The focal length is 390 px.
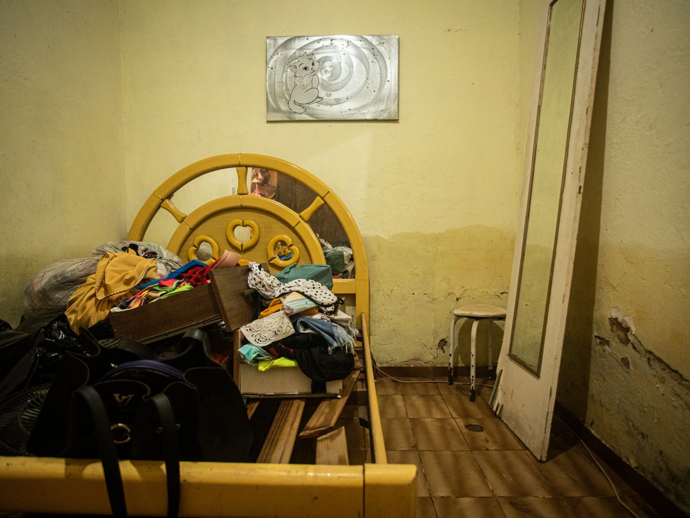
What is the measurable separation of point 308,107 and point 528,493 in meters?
2.50

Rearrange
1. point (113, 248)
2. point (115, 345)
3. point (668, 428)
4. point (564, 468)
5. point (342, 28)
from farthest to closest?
point (342, 28) > point (113, 248) > point (564, 468) > point (668, 428) > point (115, 345)

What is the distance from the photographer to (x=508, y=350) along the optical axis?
7.41 feet

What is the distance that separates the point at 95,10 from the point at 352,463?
3.02 m

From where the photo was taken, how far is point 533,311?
2.09m

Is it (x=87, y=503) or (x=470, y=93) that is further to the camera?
(x=470, y=93)

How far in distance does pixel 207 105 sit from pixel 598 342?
9.11 ft

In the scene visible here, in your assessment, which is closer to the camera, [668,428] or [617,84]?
[668,428]

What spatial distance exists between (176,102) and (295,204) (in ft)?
3.74

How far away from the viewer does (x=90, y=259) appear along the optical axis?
6.24 ft

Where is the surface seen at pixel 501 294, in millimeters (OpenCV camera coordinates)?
(1117, 253, 2799)

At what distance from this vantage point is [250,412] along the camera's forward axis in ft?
4.38

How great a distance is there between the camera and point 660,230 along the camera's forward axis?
1507 mm

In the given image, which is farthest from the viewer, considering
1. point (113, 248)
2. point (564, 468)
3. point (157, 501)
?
point (113, 248)

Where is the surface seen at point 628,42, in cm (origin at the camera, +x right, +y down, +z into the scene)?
(123, -94, 170)

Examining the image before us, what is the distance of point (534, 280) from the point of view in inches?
83.4

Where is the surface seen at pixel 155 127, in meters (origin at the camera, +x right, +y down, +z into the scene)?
(-1.35, -0.93, 2.77)

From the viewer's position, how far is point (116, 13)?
2673 millimetres

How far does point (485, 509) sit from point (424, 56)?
2643 millimetres

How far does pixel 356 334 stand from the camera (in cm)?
210

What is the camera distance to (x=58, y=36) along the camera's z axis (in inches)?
84.3

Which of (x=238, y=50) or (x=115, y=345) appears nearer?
(x=115, y=345)

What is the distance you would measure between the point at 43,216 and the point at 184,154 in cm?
101
